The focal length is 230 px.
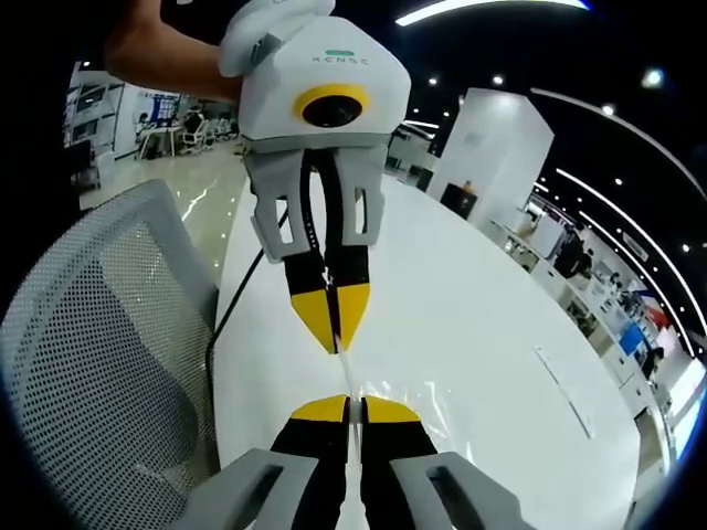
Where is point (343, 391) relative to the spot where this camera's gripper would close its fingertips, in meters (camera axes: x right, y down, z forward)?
(-0.023, 0.058, 0.094)

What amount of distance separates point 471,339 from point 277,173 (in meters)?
0.385

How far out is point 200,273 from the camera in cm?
24.6

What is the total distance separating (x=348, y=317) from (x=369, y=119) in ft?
0.370

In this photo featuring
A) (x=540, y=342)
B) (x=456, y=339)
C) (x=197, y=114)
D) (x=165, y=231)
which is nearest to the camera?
(x=165, y=231)

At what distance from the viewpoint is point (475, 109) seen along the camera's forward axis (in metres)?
1.830

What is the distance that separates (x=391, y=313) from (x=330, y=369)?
0.146 m

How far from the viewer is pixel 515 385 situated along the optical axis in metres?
0.295

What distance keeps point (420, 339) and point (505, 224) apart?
97.44 inches

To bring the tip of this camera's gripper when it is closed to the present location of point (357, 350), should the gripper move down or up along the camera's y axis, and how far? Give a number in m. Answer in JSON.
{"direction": "down", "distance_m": 0.028}

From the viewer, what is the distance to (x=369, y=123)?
0.286 feet

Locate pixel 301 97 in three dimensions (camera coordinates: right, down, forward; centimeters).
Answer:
(-2.1, -7.2, 6.8)

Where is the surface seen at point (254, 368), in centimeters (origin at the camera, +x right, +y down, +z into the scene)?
(-10.0, 8.8, 20.8)

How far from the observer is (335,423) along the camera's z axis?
3.03 inches

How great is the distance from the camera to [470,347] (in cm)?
34.3

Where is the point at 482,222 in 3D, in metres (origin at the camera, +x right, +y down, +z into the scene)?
(1.397, -0.647, 2.196)

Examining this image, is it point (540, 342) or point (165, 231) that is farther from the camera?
point (540, 342)

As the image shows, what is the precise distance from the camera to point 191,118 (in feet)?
9.570

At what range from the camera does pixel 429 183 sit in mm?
2575

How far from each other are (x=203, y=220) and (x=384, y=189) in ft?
5.775

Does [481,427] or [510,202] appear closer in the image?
[481,427]

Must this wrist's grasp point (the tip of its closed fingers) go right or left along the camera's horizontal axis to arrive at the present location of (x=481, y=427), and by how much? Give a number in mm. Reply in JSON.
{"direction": "right", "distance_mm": 150}

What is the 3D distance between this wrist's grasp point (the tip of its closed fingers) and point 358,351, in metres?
0.147

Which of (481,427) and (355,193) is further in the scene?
(481,427)

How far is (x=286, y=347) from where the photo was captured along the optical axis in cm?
24.3

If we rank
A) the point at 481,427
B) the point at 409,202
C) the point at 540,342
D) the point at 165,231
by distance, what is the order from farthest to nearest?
the point at 409,202, the point at 540,342, the point at 481,427, the point at 165,231

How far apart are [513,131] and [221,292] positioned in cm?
272.4
